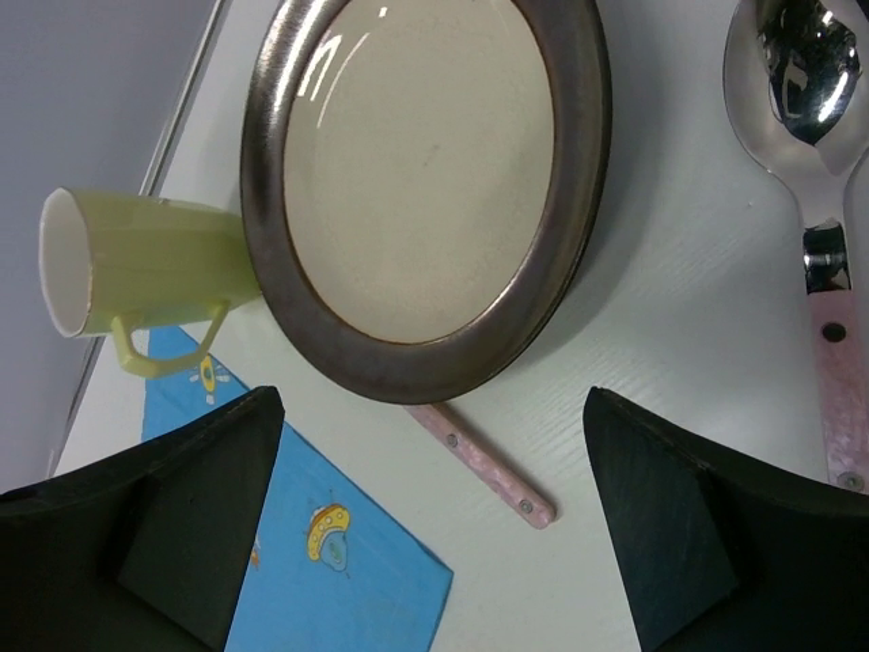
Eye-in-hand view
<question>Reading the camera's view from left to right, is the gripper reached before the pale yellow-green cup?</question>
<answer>no</answer>
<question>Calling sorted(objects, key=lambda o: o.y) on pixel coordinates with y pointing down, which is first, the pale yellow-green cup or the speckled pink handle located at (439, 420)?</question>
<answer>the pale yellow-green cup</answer>
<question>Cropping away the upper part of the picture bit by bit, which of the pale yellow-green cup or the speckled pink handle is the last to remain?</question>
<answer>the speckled pink handle</answer>
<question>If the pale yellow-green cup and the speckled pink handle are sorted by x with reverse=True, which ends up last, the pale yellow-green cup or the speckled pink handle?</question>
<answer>the pale yellow-green cup</answer>
